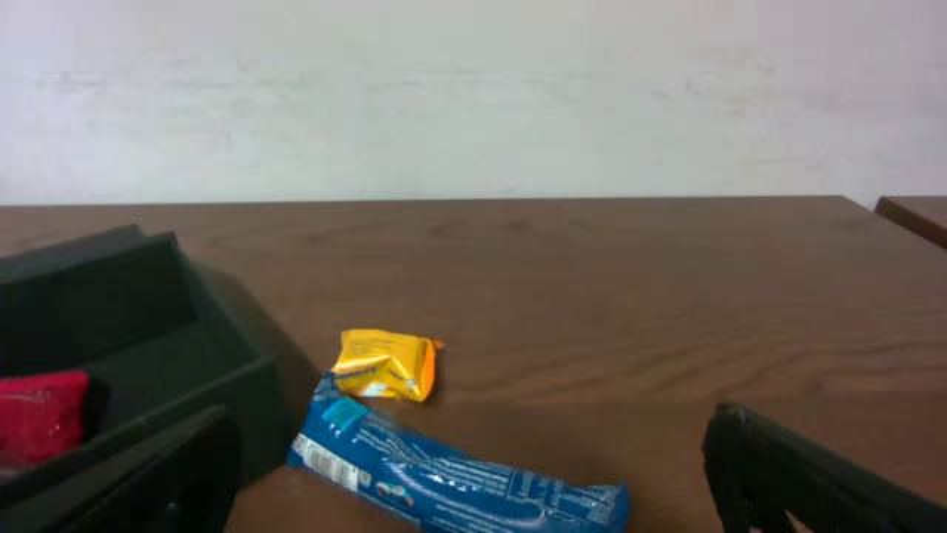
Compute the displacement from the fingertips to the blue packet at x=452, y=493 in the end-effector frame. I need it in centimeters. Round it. left 1 cm, down 12 cm, forward 9 cm
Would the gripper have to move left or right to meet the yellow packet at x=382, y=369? left
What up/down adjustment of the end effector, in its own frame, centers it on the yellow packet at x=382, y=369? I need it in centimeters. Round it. down 12 cm
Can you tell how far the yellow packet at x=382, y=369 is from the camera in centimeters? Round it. 31 cm
